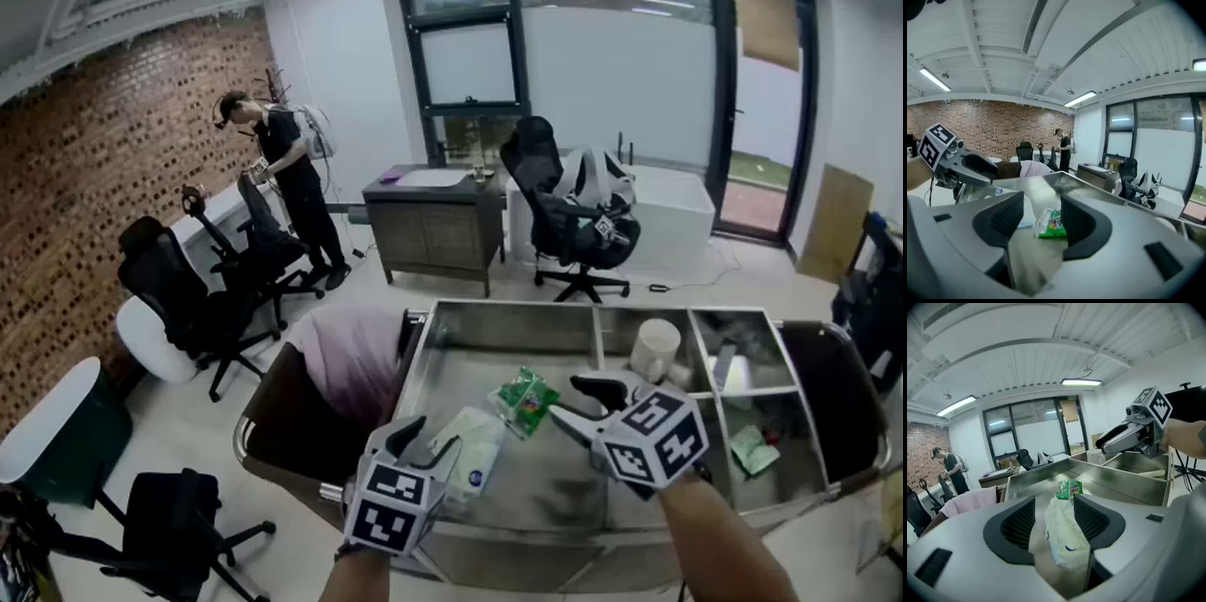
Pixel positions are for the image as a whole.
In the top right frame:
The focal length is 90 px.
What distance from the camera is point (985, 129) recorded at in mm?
2408

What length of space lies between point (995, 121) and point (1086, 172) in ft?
10.484

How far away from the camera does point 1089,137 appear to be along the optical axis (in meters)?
3.124

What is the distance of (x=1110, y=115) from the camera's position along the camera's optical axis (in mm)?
2757

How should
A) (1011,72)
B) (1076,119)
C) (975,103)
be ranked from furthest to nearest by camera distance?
(1076,119)
(975,103)
(1011,72)

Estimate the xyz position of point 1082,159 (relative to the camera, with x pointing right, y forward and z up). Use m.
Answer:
(0.987, 3.332, -0.385)

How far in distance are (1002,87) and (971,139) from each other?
2103mm

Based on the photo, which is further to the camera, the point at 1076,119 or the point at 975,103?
the point at 1076,119

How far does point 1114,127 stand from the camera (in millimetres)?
2626

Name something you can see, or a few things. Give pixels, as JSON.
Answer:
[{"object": "green packet", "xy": [1050, 223]}]

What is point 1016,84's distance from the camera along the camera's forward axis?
87.17 inches

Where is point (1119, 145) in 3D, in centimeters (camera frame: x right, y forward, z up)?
(194.8, 251.2, 13.2)

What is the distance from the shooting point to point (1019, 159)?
7.618 ft

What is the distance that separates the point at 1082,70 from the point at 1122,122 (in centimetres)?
186.8

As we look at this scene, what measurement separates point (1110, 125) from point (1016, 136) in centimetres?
327.8

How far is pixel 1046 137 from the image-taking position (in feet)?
11.248

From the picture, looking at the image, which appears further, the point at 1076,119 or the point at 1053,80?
the point at 1076,119

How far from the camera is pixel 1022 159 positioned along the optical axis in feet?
7.857
